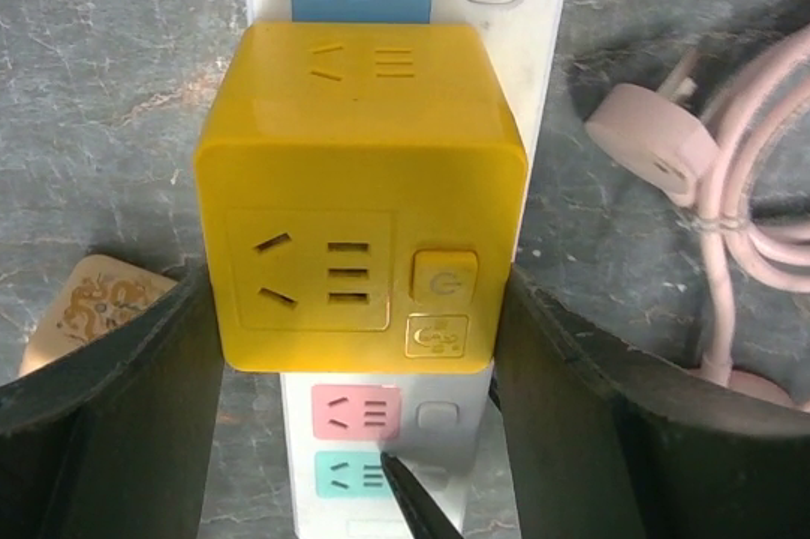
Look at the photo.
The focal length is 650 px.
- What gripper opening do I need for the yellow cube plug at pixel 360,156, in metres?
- Roughly 0.058 metres.
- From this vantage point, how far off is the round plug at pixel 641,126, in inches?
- Roughly 7.0 inches.
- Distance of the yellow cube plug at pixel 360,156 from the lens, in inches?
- Roughly 4.4 inches.
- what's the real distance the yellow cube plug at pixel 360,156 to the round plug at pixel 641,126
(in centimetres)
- Roughly 10.3 centimetres.
